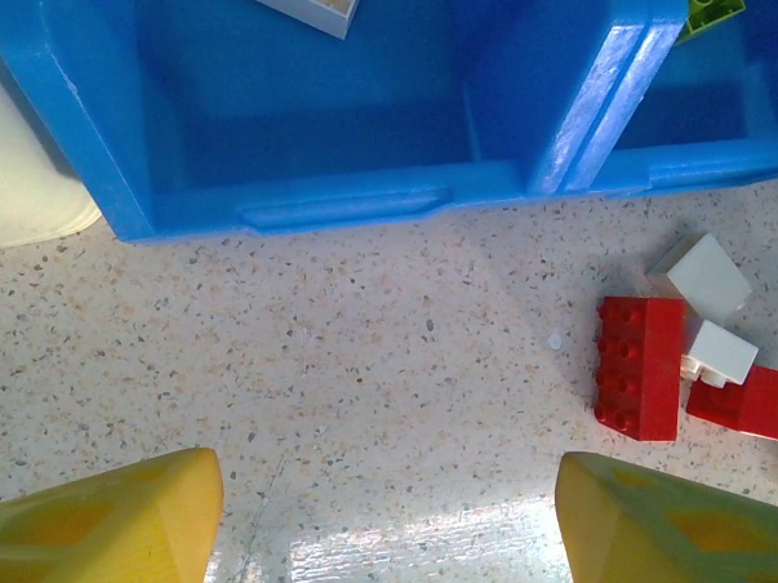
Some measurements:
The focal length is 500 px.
Question: vertically in the picture, does the cream-white lego at <697, 272> go down or up to reach the green lego at <714, 4>?
Answer: Up.

Question: In what sideways direction, relative to this photo, does the cream-white lego at <697, 272> have to be moved to line up with the gripper?
Answer: Left.

Question: Is it left or right that the green lego at <714, 4> needs to move in order to be horizontally centred in the image?
Answer: Left.

Question: Would the fingertips stop short of the cream-white lego at <697, 272> with the gripper advancing 3.3 in?
Answer: Yes.

